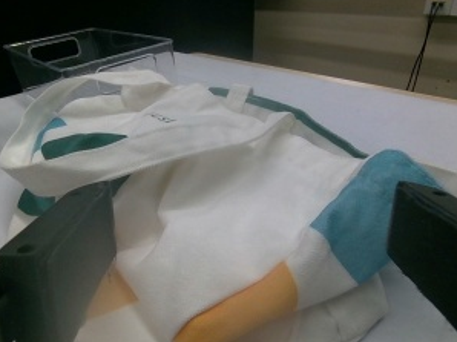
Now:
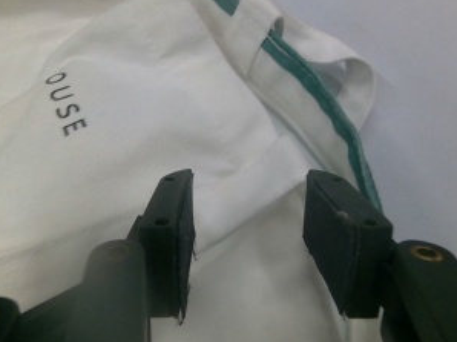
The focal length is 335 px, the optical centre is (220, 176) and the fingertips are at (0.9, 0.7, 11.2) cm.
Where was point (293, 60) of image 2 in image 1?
[264, 101]
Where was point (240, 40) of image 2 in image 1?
[233, 102]
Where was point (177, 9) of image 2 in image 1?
[201, 92]
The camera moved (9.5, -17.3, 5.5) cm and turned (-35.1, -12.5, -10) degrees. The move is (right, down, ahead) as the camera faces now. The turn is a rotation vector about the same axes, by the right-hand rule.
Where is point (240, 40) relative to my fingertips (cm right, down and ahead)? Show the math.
Same point in image 1: (233, 102)
Lens distortion: small
Without the rotation = (233, 102) rotated by (35.1, 12.5, 10) degrees = (378, -188)
Disparity in y = -188 − 40 = -228 px
Pixels from centre = -188 − 176 = -364 px
Depth = (focal length × move down − pixels from centre × move ahead) / disparity = (335 × (-17.3) − (-364) × 5.5) / (-228) = (-5795.5 − (-2002)) / (-228) = -3793.5 / (-228) = 16.6 cm
Right of the camera = (x − centre x) × depth / focal length = (240 − 220) × 16.6 / 335 = 1.0 cm
Down from the camera = (y − centre y) × depth / focal length = (40 − 176) × 16.6 / 335 = -6.7 cm
Offset = (right, down, depth) − fingertips = (1.0, -6.7, 16.6) − (0.9, 0.7, 11.2) = (0.1, -7.4, 5.4) cm
Would the fingertips close on that exact spot? no
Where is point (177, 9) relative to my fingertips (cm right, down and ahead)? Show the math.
Same point in image 1: (201, 92)
Lens distortion: small
Without the rotation = (201, 92) rotated by (35.1, 12.5, 10) degrees = (334, -213)
Disparity in y = -213 − 9 = -222 px
Pixels from centre = -213 − 176 = -389 px
Depth = (focal length × move down − pixels from centre × move ahead) / disparity = (335 × (-17.3) − (-389) × 5.5) / (-222) = (-5795.5 − (-2139.5)) / (-222) = -3656 / (-222) = 16.5 cm
Right of the camera = (x − centre x) × depth / focal length = (177 − 220) × 16.5 / 335 = -2.1 cm
Down from the camera = (y − centre y) × depth / focal length = (9 − 176) × 16.5 / 335 = -8.2 cm
Offset = (right, down, depth) − fingertips = (-2.1, -8.2, 16.5) − (0.9, 0.7, 11.2) = (-3.0, -8.9, 5.3) cm
Would the fingertips close on that exact spot? no
